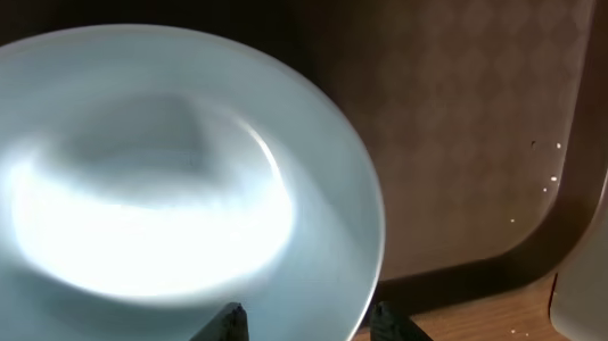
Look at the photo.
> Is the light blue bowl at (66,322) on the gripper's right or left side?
Left
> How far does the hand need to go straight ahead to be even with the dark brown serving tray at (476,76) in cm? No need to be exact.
8 cm
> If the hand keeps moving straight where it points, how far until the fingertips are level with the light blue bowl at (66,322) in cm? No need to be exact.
2 cm
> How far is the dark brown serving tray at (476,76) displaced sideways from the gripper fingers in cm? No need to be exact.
Right 7 cm
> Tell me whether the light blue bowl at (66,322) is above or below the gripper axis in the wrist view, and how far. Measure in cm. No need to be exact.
Down 2 cm
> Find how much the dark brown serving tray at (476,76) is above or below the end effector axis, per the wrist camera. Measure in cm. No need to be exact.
Up 5 cm
